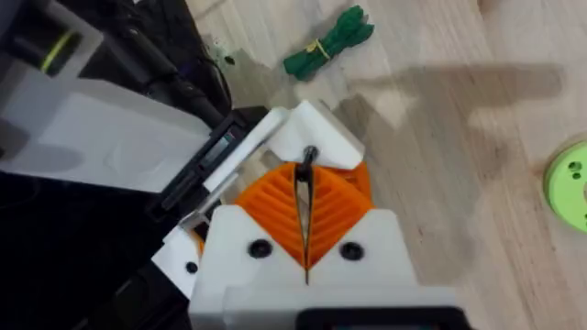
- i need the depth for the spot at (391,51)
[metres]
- About 0.346 metres.
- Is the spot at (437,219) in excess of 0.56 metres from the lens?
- No.
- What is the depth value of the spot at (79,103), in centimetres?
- About 15.2 centimetres.
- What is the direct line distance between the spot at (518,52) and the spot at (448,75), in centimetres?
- About 6.2 centimetres.
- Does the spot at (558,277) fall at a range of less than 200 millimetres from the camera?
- No.
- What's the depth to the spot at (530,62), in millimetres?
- About 310 millimetres.
